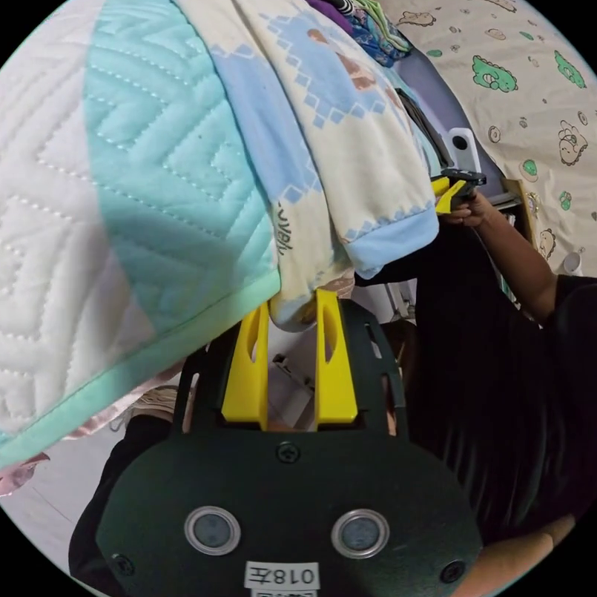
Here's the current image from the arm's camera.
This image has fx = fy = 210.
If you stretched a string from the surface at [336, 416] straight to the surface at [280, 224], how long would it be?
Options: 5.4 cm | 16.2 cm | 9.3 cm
9.3 cm
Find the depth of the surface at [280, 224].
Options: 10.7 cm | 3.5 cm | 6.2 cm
10.7 cm
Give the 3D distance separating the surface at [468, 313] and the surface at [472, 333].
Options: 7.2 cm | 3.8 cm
3.8 cm
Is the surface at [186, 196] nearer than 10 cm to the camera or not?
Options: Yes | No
Yes
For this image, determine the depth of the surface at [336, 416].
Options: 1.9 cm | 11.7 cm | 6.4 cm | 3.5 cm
6.4 cm
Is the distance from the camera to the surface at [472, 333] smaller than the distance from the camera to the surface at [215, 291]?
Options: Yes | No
No
